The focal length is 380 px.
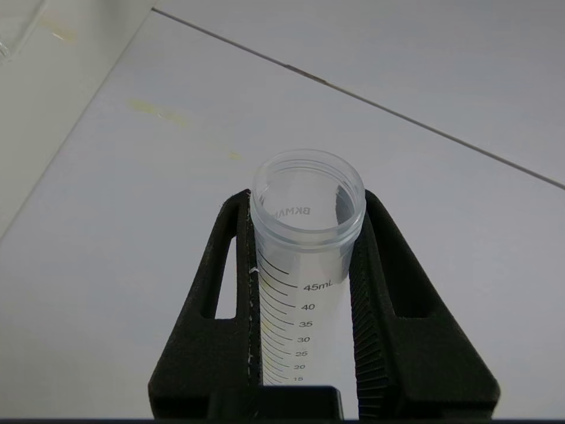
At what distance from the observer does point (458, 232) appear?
1.245 feet

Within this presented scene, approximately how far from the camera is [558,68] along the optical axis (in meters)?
0.46

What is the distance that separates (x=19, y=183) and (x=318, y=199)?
0.26 meters

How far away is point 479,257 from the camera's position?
37.4 centimetres

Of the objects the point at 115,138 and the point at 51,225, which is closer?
the point at 51,225

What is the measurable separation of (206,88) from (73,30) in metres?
0.12

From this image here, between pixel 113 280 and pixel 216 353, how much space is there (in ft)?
0.79

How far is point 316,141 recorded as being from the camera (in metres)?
0.38

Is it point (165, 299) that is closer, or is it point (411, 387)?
point (411, 387)

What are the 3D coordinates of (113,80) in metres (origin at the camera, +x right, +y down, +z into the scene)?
(-0.164, -0.127, 0.365)

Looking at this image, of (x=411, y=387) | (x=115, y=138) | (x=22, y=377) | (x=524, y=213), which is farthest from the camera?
(x=524, y=213)

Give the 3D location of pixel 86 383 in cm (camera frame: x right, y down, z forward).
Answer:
(-15.0, 13.1, 28.4)

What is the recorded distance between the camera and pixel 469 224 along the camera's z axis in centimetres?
38.4

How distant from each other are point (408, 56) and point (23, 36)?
0.37 metres

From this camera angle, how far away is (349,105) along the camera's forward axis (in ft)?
1.32

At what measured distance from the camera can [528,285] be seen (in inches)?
14.62

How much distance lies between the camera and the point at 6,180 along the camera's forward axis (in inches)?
11.15

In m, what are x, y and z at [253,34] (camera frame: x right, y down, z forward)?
(-0.031, -0.189, 0.408)

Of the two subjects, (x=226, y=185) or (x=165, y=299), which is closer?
(x=165, y=299)

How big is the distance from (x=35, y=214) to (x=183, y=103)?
0.540 ft

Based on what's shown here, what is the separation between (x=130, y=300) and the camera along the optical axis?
308mm

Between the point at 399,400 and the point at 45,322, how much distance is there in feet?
0.97

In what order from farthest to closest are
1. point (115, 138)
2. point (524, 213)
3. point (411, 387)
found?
point (524, 213) → point (115, 138) → point (411, 387)
